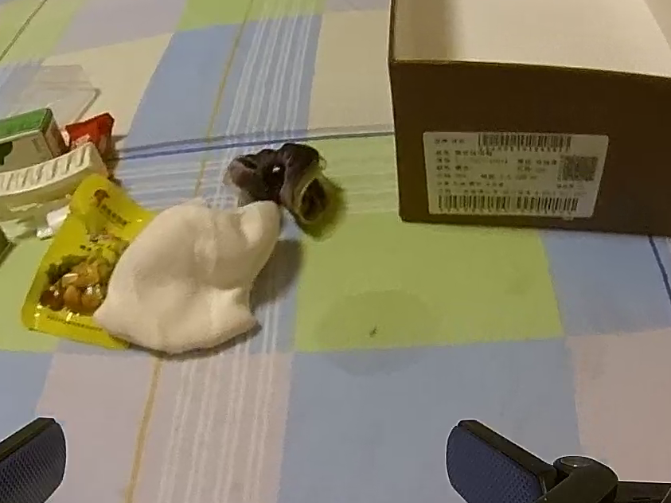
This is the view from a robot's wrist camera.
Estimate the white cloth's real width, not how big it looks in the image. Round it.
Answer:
7 cm
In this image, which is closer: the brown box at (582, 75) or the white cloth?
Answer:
the brown box
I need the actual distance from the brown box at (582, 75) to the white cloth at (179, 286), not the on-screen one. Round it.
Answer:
23 cm
